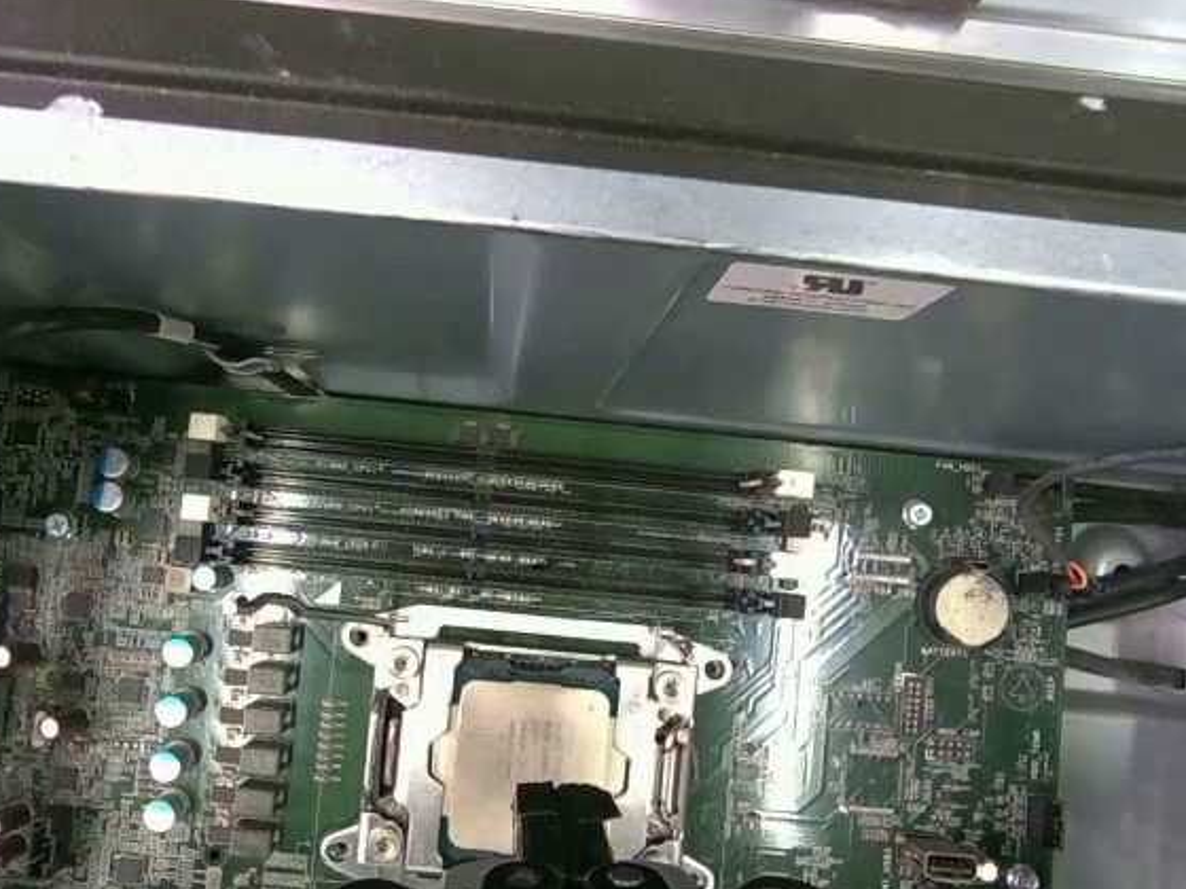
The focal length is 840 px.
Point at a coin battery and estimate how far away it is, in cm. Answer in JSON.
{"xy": [971, 606], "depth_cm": 22.0}
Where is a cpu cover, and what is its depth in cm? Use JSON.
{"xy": [388, 729], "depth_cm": 21.6}
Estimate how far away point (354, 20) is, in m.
0.076
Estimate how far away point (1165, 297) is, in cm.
7.8
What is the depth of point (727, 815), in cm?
22.1
